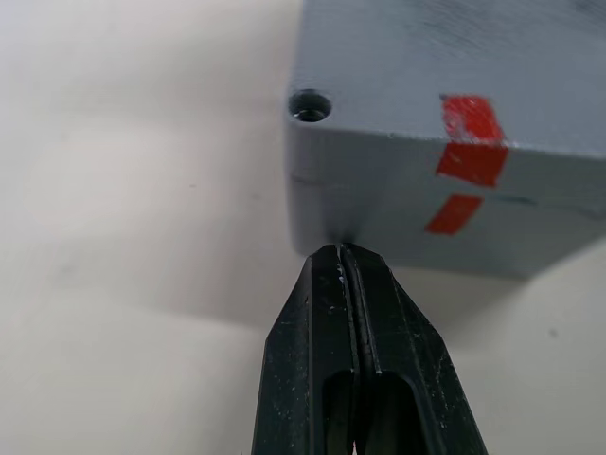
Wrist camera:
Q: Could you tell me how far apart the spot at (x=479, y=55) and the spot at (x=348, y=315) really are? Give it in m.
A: 0.056 m
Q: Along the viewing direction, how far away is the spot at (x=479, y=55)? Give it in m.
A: 0.072 m
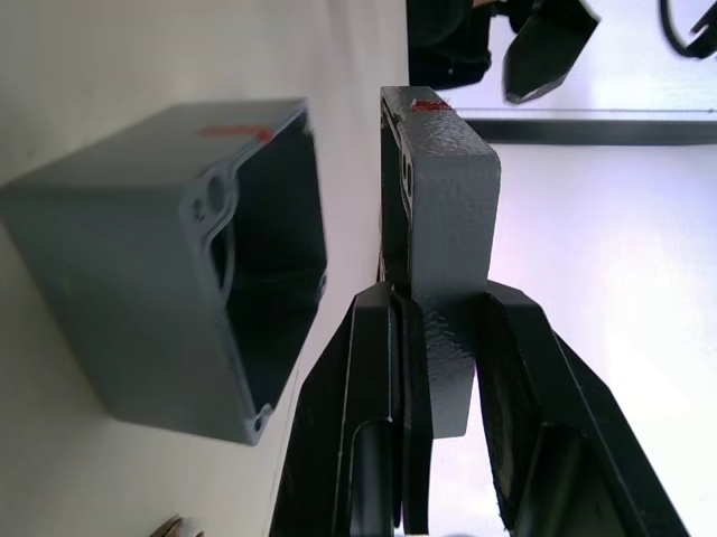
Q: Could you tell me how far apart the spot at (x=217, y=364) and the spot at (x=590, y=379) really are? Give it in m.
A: 0.075 m
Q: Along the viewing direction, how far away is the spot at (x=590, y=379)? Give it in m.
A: 0.064 m
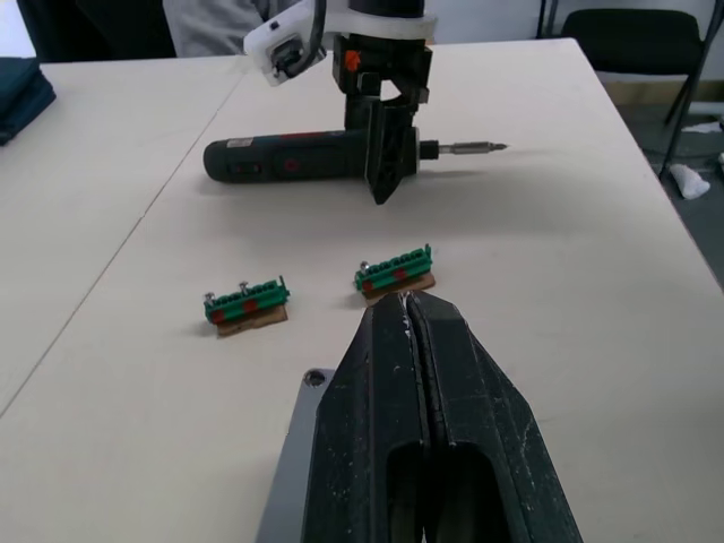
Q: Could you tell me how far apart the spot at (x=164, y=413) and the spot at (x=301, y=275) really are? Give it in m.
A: 0.109 m
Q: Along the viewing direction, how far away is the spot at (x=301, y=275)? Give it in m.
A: 0.280 m
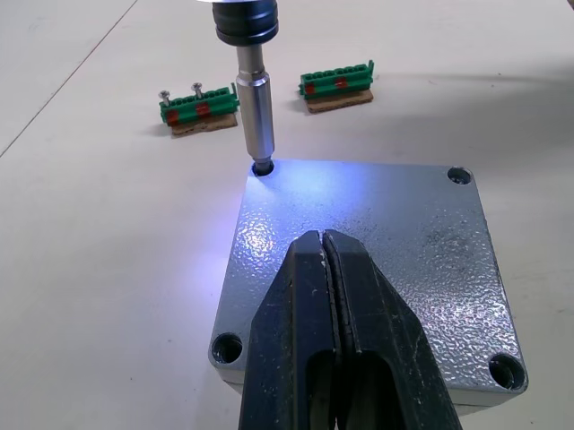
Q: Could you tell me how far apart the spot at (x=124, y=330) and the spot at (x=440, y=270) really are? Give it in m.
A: 0.121 m
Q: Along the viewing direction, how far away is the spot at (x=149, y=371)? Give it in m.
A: 0.131 m
